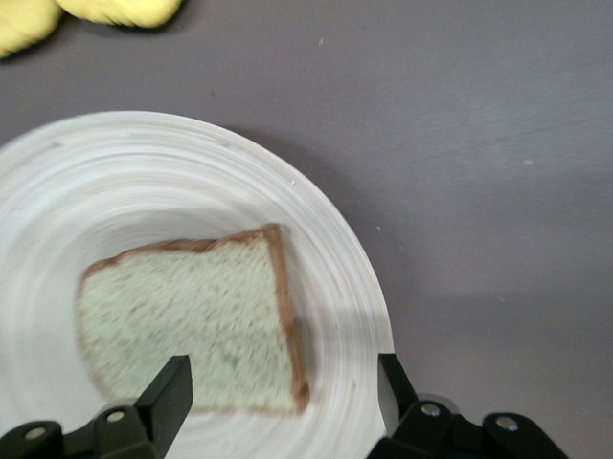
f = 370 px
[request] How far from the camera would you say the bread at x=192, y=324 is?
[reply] 22 cm
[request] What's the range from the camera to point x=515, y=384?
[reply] 24 cm
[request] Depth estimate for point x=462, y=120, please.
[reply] 22 cm
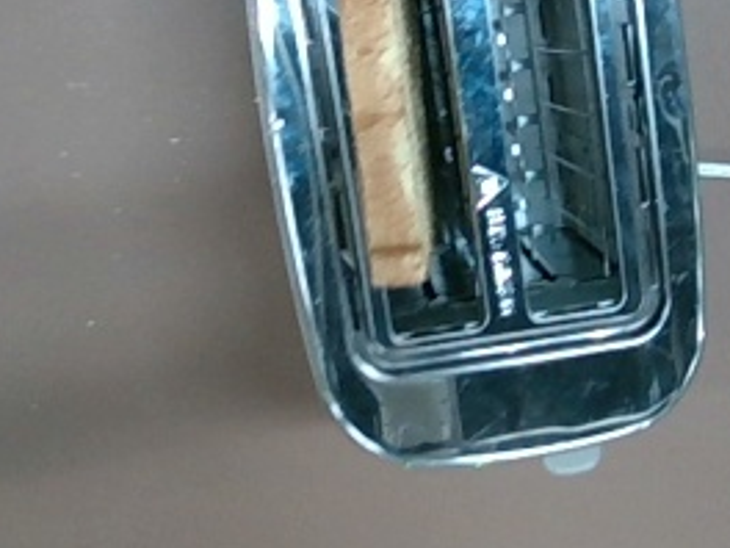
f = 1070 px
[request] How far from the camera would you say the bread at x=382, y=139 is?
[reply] 34 cm
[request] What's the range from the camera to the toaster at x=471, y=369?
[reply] 41 cm
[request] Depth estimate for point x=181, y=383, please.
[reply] 59 cm
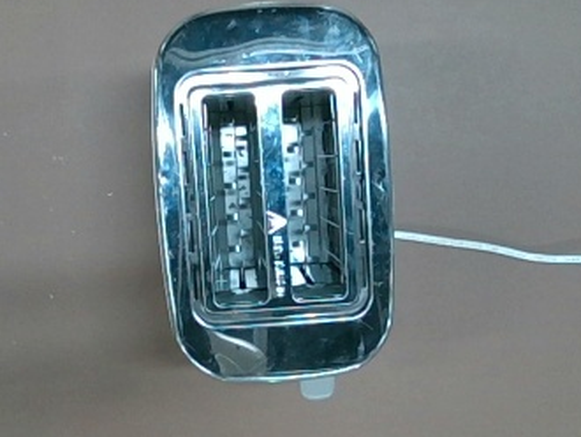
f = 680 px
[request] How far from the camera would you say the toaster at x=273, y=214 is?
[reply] 44 cm
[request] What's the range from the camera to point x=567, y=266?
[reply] 65 cm
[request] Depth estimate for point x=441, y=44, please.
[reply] 62 cm
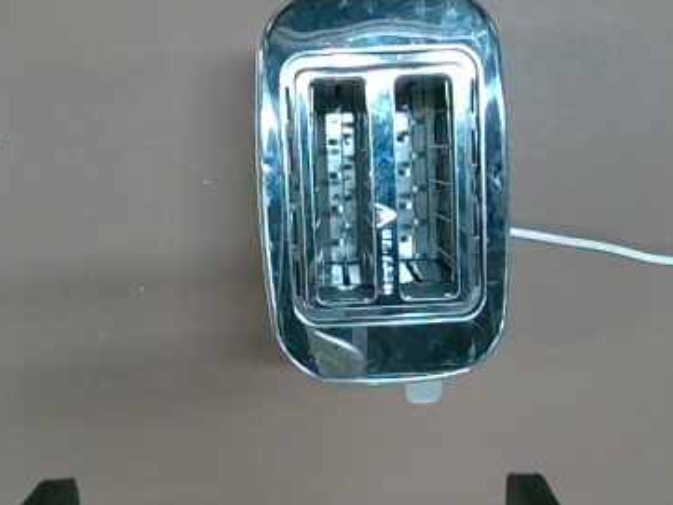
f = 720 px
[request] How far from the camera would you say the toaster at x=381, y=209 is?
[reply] 45 cm
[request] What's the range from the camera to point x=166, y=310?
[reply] 63 cm
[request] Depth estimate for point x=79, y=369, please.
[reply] 64 cm
